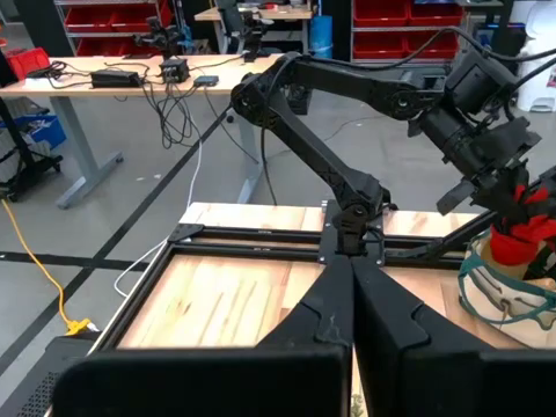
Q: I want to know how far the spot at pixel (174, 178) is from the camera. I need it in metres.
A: 2.86
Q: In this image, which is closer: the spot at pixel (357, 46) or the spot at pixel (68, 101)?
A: spot at pixel (68, 101)
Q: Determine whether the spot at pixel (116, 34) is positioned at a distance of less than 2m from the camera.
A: no
